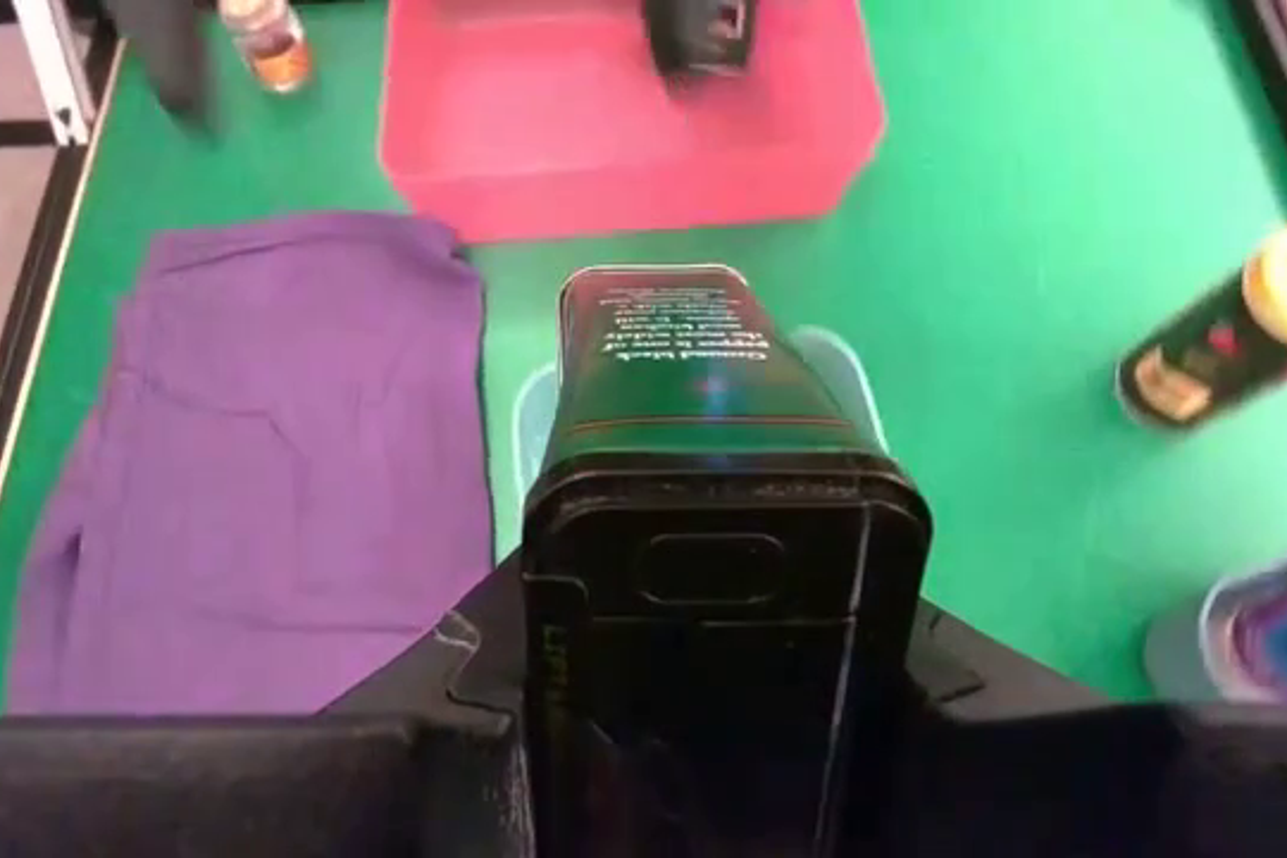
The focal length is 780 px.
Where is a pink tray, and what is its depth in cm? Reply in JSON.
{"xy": [546, 144], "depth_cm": 46.9}
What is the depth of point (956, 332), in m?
0.413
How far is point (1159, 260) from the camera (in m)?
0.421
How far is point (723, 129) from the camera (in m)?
0.466
